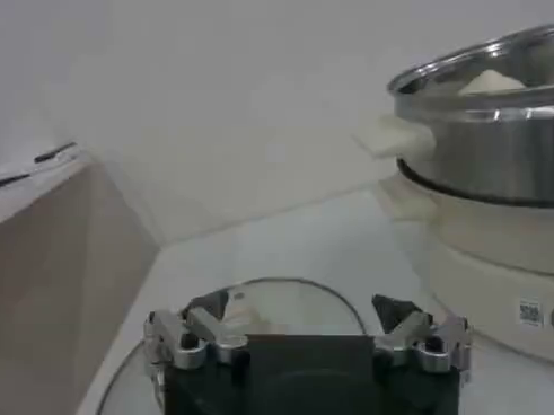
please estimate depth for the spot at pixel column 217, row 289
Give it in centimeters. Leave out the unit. 54.2
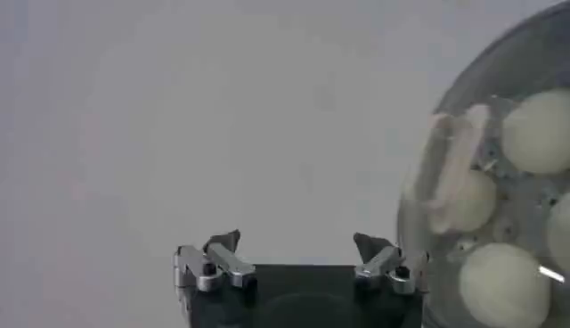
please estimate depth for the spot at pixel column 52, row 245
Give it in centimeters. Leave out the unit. 58.7
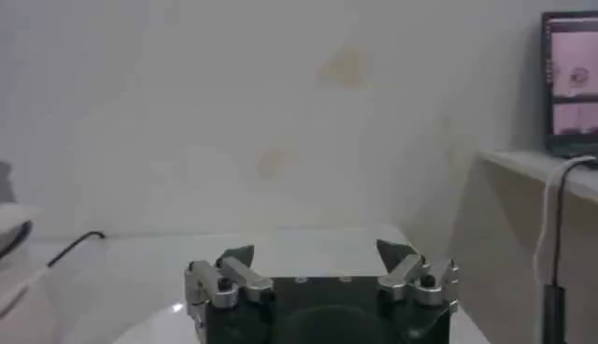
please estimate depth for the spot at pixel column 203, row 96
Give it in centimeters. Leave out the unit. 57.2
